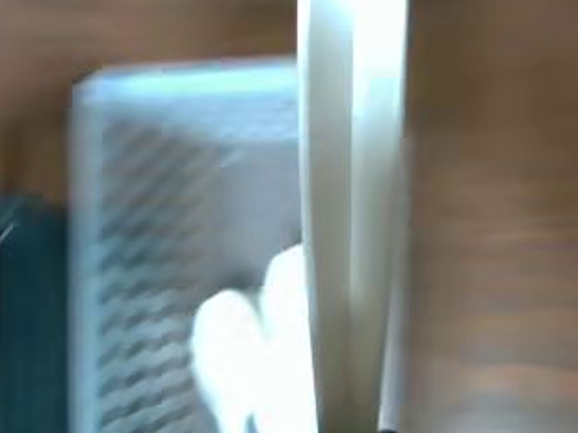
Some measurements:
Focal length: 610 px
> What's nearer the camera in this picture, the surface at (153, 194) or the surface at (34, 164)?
the surface at (153, 194)
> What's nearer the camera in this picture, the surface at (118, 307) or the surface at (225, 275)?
the surface at (118, 307)
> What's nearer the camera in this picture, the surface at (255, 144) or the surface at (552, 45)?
the surface at (552, 45)
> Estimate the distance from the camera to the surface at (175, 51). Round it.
0.34m
